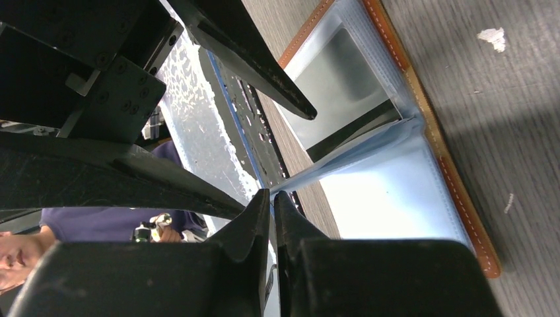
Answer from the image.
### Is distance camera to the spot at (96, 178) smaller than 8.4 inches? Reply YES or NO.
YES

### Find the distance between the spot at (192, 162) and the camera. [inches] Just the number.
25.8

### how much farther is the spot at (36, 249) compared to the spot at (275, 65)
[inches] Just the number.
27.8

### Check if the spot at (345, 52) is closer to camera than the spot at (230, 90). Reply YES or NO.
YES

### Distance of the spot at (491, 167) from camera < 3 inches? Reply YES or NO.
NO

### How far apart, point to point, are the spot at (36, 249) and the spot at (96, 178)? [inches] Just the number.
39.6

